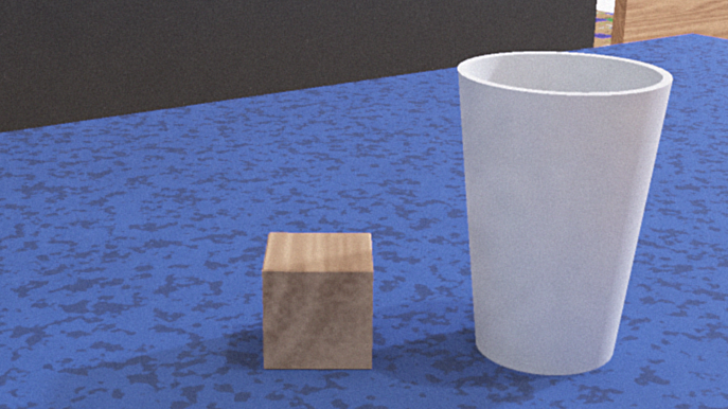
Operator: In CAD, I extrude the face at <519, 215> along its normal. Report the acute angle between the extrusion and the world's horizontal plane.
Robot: 6°
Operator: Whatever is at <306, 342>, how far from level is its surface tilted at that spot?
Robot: 90°
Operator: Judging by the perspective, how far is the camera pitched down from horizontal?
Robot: 18°
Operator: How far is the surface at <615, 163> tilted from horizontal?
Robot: 84°
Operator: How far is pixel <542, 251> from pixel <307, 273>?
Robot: 81mm
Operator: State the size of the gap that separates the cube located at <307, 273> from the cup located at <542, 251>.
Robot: 36mm
